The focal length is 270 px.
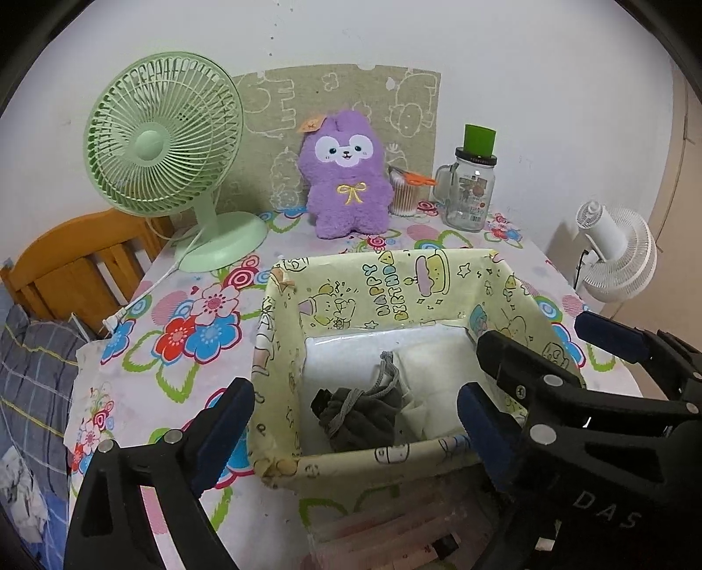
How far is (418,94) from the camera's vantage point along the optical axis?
0.372 meters

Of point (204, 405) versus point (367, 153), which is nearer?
point (204, 405)

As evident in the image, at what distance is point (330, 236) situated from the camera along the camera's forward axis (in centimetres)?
40.7

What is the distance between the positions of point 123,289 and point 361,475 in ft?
2.435

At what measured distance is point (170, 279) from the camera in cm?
35.3

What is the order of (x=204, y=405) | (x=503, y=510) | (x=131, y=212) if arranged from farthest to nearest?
1. (x=131, y=212)
2. (x=204, y=405)
3. (x=503, y=510)

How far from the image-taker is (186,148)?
0.701 ft

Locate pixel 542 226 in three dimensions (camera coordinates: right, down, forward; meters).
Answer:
(0.537, -0.228, 0.606)

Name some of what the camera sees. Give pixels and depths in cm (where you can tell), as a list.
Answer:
- yellow cartoon-print box (386, 290): 22.7 cm
- purple plush toy (347, 184): 37.0 cm
- folded white cloth (439, 377): 20.0 cm
- wooden chair (75, 268)
- green desk fan (162, 136): 18.7 cm
- dark grey drawstring pouch (360, 417): 17.1 cm

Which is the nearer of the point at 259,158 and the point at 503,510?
the point at 503,510

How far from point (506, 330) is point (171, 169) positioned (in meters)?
0.374

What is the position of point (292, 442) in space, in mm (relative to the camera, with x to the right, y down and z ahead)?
(-36, 80, 142)

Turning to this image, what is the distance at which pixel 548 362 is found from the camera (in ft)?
0.246

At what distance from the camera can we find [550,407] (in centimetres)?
5.7

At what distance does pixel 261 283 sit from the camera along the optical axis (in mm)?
339

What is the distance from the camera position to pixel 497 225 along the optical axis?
461 millimetres

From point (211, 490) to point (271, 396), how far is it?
12.7 centimetres

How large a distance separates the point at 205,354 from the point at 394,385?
0.199 m
